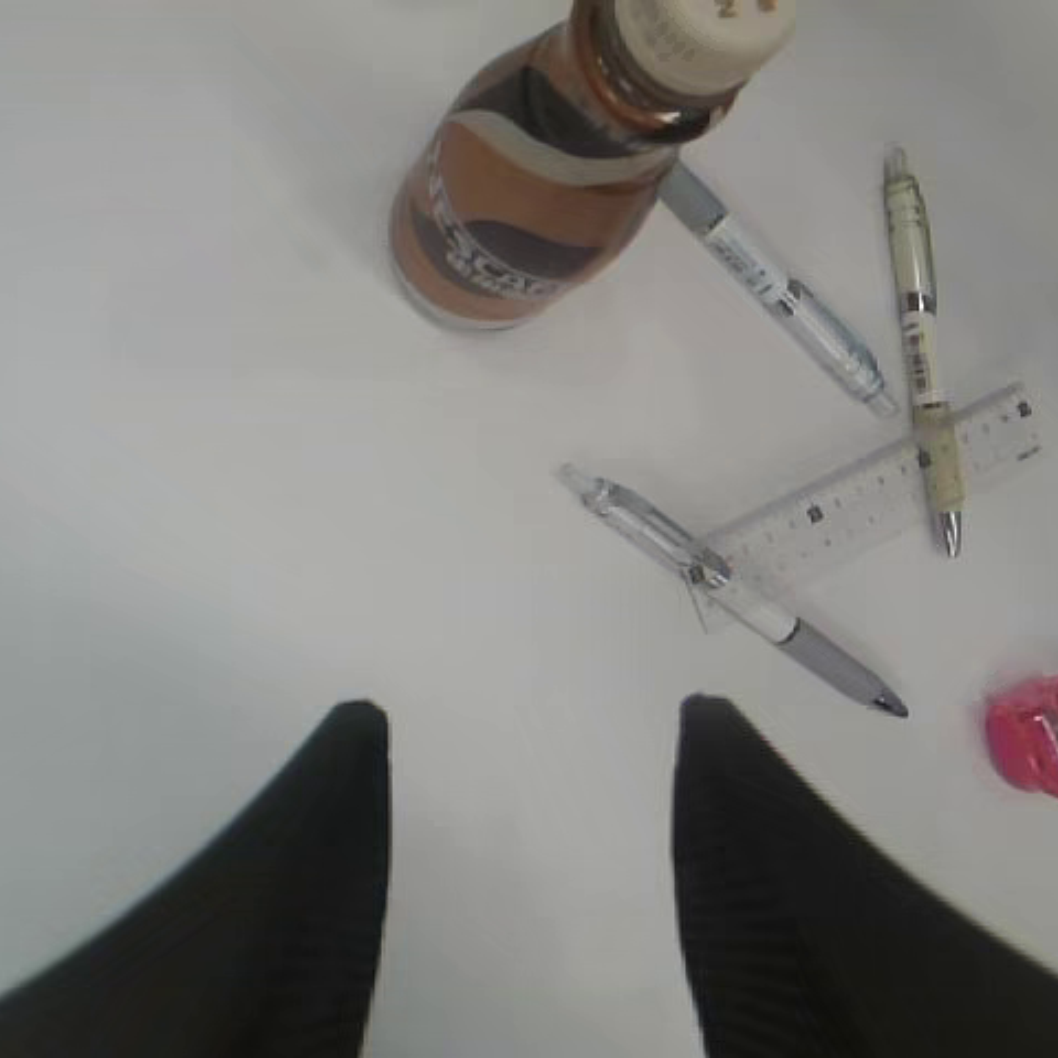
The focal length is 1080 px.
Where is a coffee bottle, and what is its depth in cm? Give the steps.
Pixel: (530, 188)
Edge pixels: (491, 64), (656, 192)
Span in the image = sqrt((656 - 491)**2 + (192 - 64)**2) = 209 px
Physical span ~ 4.9 cm
Distance from the camera = focal length * physical span / span in the image = 1080 * 4.9 / 209 = 25.3 cm
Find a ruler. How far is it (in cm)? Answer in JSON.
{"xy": [869, 501], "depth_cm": 37.7}
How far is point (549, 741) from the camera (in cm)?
34.2
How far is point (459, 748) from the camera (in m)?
0.332
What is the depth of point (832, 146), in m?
0.399
